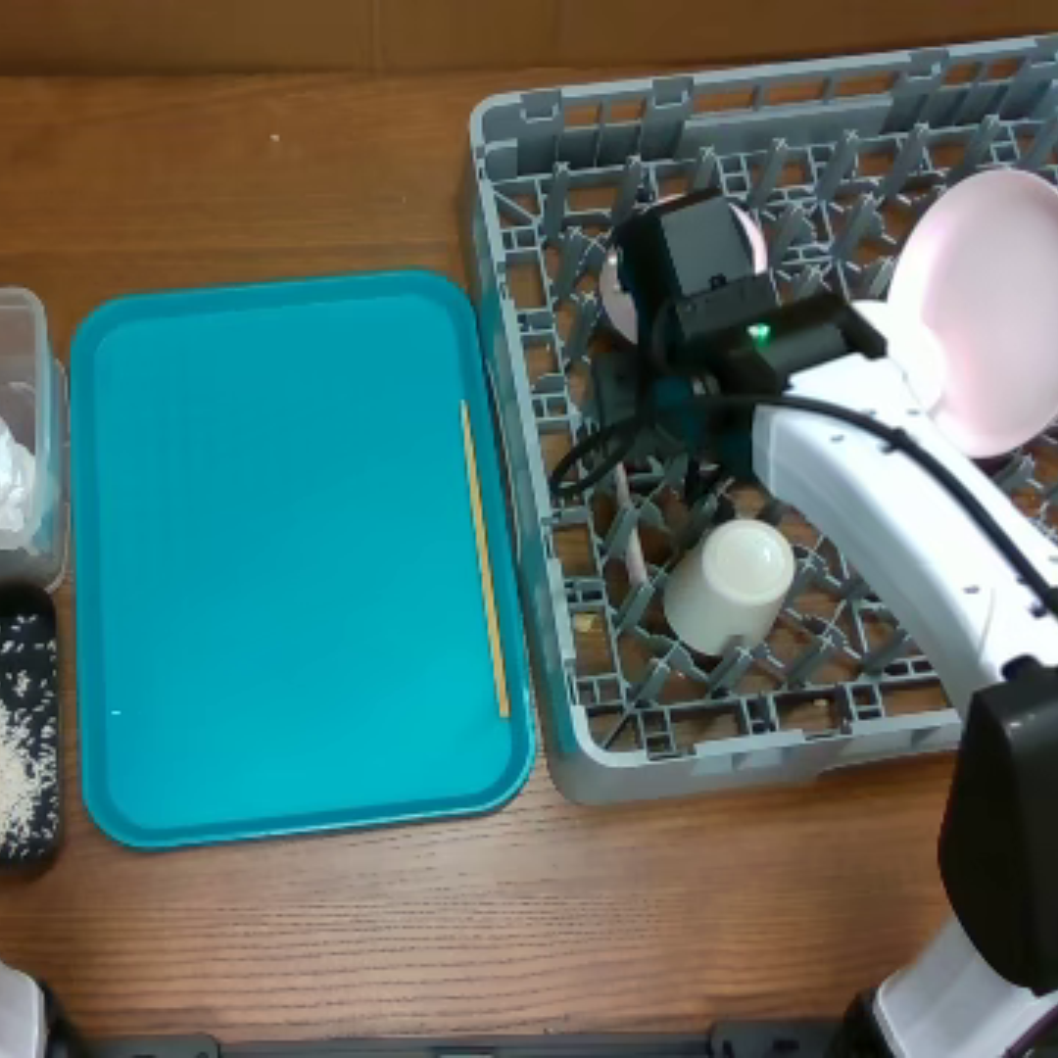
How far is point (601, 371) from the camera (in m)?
0.784
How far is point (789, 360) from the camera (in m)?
0.590
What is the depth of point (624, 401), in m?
0.785
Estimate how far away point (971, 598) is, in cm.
48.6
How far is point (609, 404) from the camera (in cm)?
78.5
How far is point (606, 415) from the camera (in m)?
0.785
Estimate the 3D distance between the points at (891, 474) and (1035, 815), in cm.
14.8
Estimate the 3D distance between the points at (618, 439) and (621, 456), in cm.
1.0
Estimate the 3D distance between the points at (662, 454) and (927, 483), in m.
0.266
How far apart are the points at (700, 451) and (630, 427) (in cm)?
4.4
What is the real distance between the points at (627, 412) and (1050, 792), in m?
0.383
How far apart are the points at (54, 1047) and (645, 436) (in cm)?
46.5
